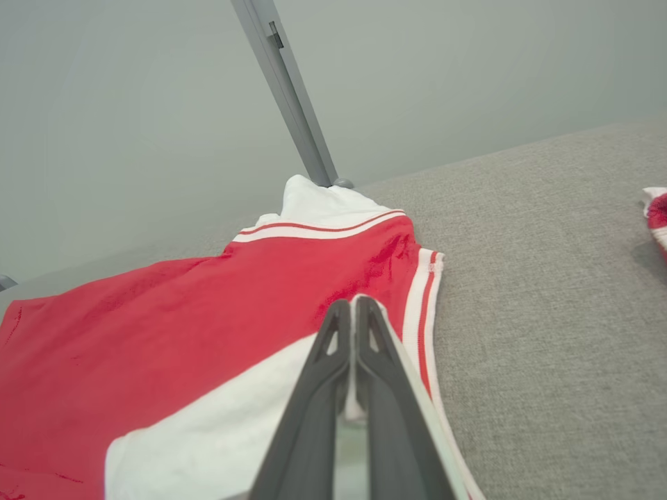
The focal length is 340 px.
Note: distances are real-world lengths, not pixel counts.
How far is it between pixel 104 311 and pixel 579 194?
0.378 meters

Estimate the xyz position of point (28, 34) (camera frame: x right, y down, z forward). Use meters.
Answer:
(-0.515, -0.364, 0.593)

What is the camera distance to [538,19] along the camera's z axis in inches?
19.08

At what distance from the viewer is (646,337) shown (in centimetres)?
13.9

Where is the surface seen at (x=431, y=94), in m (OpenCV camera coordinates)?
(0.157, -0.252, 0.566)

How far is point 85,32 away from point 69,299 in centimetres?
51.5

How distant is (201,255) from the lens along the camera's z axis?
0.336 m

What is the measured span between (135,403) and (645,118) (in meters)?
0.461

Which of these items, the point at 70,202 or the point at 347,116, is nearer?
the point at 347,116

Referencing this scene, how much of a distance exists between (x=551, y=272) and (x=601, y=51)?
513 millimetres

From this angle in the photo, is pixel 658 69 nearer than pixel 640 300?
No

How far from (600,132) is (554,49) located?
11.69 inches

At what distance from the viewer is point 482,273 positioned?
198 millimetres

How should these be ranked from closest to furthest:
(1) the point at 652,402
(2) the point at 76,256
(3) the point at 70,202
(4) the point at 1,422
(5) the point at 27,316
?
(1) the point at 652,402 → (4) the point at 1,422 → (5) the point at 27,316 → (3) the point at 70,202 → (2) the point at 76,256

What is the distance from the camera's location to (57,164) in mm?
751

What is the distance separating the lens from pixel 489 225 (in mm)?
233

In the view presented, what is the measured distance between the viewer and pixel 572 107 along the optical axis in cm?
54.7

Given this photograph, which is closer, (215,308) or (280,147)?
(215,308)

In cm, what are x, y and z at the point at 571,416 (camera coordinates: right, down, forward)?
(9.5, 6.6, 12.6)

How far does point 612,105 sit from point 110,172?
0.945m

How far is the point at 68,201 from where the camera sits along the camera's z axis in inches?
31.91

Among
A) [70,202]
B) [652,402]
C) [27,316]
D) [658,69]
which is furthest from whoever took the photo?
[70,202]

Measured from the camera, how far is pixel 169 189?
2.496 ft
